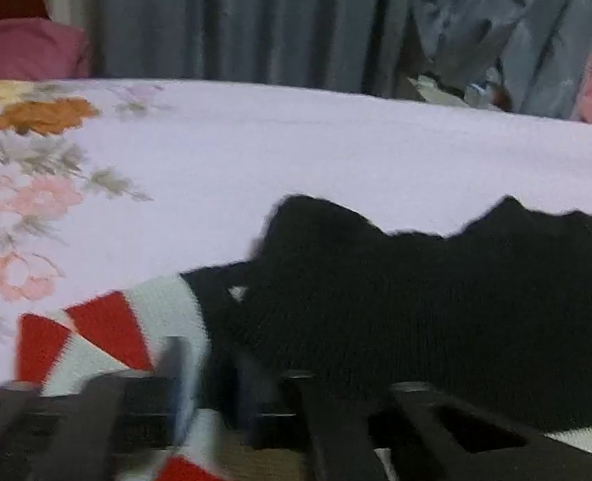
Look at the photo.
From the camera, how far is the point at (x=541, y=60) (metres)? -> About 1.326 m.
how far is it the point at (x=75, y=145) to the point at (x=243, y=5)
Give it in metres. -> About 1.140 m.
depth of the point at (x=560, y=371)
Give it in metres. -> About 0.174 m.
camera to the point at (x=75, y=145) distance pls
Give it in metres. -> About 0.251 m.
